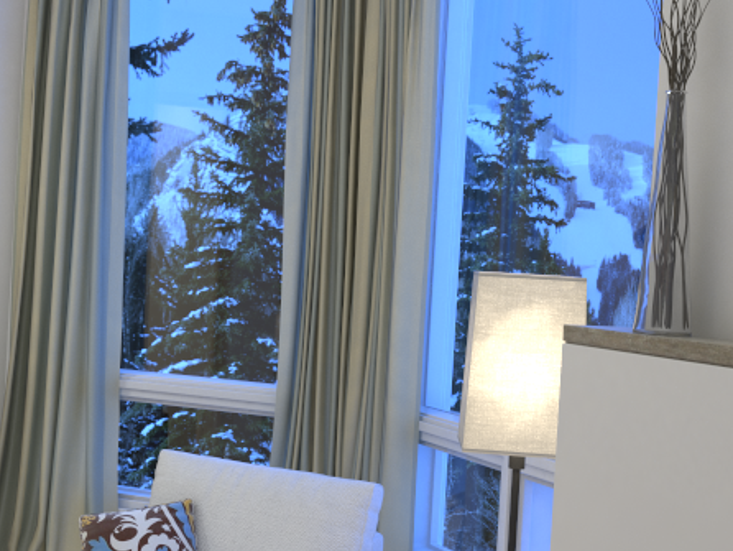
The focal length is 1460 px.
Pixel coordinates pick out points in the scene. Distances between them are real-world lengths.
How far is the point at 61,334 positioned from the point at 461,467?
1.43 m

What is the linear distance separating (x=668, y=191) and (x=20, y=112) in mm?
2858

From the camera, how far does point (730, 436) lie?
1.92 metres

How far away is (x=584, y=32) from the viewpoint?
3347 millimetres

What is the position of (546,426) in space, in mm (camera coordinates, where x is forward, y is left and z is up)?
(2607, -312, -265)

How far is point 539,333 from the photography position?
2.61 metres

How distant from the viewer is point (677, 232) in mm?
2105

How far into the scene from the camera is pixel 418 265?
384 centimetres

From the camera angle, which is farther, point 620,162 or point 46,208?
point 46,208

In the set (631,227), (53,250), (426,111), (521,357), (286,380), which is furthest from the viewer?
(53,250)

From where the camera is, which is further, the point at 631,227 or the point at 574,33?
the point at 574,33

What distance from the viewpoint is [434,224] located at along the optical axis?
3986 millimetres

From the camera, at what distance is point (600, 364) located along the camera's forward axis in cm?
219

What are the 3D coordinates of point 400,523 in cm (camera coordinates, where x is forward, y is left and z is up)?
(384, -9, -65)

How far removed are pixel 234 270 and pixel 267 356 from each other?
28cm

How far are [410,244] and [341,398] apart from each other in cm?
55

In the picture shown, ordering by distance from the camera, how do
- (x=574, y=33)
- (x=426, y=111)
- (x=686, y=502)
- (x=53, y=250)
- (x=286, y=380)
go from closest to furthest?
(x=686, y=502) < (x=574, y=33) < (x=426, y=111) < (x=286, y=380) < (x=53, y=250)

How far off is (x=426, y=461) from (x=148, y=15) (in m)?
1.67

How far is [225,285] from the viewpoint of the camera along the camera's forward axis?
14.4ft

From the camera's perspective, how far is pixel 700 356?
1.98 m

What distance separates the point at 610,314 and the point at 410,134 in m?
0.89

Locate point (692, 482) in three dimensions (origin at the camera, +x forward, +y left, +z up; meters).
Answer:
(1.99, -0.43, -0.27)

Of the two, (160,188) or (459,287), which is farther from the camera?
(160,188)
